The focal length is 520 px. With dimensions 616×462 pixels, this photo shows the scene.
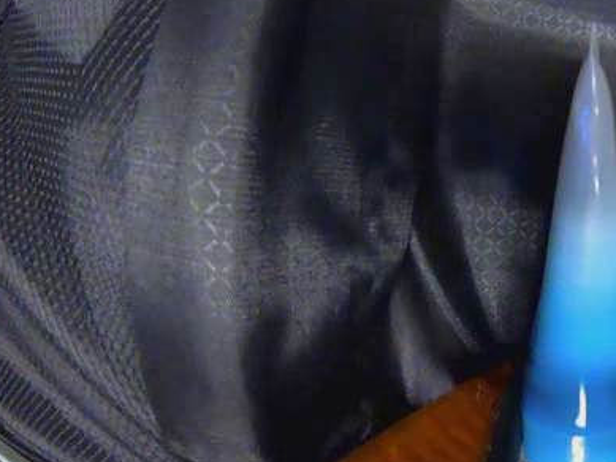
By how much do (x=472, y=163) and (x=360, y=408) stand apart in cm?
7.9

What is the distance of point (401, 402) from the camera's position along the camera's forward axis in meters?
0.14

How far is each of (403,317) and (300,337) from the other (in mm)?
41

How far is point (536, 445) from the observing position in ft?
0.38

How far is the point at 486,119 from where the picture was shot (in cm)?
12.3

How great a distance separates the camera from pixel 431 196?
0.13 m

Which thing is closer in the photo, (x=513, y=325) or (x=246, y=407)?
(x=246, y=407)

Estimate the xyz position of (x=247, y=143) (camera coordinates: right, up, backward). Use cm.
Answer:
(-1.1, 1.6, -8.9)

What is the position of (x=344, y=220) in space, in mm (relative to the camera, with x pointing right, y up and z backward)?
(8, 3, -113)

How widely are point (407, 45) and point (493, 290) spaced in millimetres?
75

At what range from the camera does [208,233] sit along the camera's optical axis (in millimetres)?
91

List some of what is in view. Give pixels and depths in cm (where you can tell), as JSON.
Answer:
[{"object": "mesh pocket", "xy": [54, 108]}, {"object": "blue-to-white tube", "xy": [580, 280], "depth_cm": 11.0}]

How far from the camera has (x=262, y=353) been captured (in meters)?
0.10

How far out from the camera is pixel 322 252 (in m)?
0.11

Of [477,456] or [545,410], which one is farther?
[545,410]

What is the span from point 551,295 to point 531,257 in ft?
0.04

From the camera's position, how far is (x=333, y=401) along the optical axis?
11.5cm
